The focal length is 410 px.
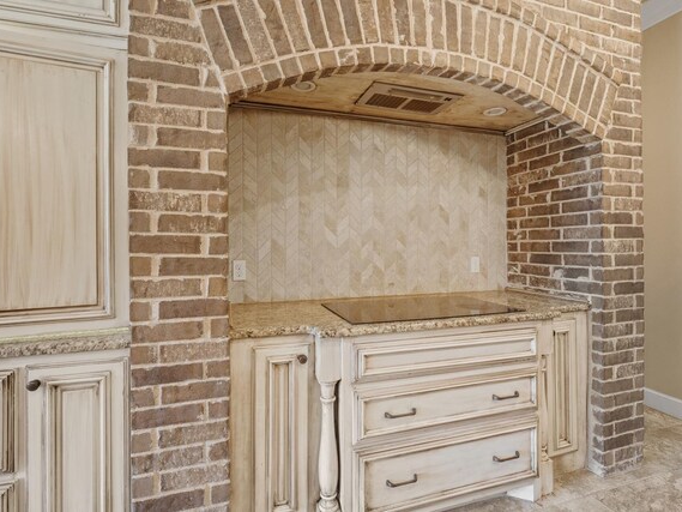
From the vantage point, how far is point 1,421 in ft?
4.40

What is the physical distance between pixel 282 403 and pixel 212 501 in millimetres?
428

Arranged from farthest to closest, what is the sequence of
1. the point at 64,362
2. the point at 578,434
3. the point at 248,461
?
the point at 578,434 > the point at 248,461 > the point at 64,362

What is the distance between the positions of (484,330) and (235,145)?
5.44ft

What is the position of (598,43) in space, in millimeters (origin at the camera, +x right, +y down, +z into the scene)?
(1395, -1149, 2205)

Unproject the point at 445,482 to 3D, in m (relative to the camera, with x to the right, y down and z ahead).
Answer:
(0.48, 1.05, 1.89)

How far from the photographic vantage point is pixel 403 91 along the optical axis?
2.19m

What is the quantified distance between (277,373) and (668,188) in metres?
3.14

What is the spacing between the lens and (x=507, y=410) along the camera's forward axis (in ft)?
6.50

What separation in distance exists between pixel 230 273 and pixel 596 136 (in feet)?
7.03

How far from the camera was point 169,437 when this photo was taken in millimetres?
1486

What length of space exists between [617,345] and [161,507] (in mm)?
2389

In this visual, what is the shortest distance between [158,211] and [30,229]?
403 millimetres

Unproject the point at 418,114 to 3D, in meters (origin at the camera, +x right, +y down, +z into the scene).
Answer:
(0.49, -0.89, 2.56)

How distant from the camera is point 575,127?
7.18 feet

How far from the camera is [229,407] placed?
157 centimetres

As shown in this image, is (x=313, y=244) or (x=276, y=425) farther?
(x=313, y=244)

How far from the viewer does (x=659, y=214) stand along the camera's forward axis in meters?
3.08

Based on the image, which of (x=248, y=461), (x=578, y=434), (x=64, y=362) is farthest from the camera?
(x=578, y=434)

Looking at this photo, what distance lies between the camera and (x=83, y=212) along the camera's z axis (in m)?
1.41

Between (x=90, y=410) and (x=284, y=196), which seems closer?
(x=90, y=410)

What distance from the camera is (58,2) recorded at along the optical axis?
4.47 ft

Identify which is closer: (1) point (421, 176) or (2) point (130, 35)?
(2) point (130, 35)
